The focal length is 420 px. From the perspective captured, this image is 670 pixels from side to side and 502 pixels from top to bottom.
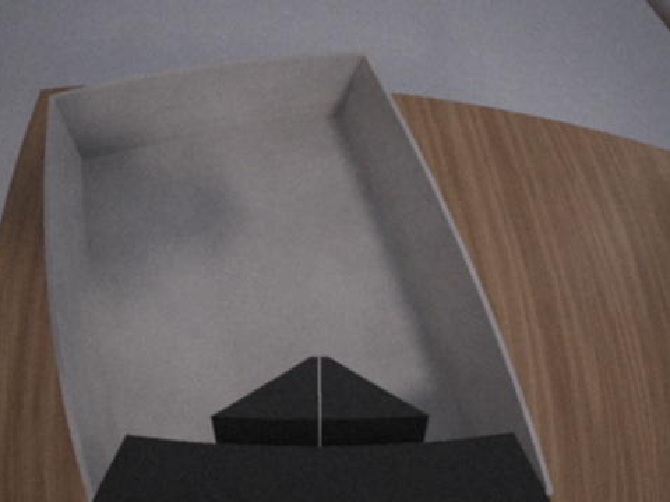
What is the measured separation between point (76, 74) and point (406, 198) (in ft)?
5.11

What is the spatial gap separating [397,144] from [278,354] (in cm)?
13.7

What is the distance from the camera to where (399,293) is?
0.837 feet

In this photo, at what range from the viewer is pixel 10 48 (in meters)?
1.25

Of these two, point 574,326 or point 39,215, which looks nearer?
point 39,215

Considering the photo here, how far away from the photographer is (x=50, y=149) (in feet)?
0.57

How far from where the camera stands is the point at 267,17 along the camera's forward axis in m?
1.57

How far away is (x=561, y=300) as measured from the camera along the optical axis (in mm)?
287

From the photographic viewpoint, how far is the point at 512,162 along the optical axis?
330 millimetres

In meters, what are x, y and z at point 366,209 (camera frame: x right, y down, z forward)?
(0.020, -0.027, 0.273)

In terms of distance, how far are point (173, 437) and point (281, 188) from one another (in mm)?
162

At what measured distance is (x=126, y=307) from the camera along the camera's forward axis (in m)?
0.21

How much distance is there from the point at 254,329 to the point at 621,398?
28.4 cm

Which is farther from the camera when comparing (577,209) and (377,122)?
(577,209)

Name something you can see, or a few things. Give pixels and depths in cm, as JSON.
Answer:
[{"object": "bin", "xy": [257, 254], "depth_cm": 24.4}]

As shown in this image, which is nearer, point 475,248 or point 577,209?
point 475,248

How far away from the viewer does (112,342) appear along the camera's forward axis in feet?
0.67

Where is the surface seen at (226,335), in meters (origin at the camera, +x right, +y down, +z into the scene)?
(-0.059, 0.046, 0.222)
